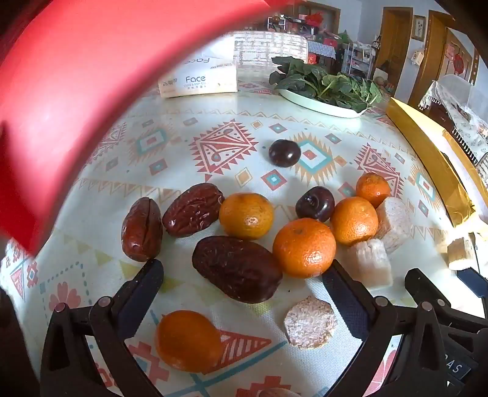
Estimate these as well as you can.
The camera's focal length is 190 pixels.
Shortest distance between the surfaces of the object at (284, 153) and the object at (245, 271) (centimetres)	8 cm
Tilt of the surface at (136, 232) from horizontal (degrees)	7 degrees
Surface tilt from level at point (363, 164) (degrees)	0 degrees
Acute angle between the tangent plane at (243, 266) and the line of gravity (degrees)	78 degrees
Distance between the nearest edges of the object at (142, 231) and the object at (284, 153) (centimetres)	10 cm
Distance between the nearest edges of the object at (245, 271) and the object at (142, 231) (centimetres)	2 cm
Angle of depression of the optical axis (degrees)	52 degrees
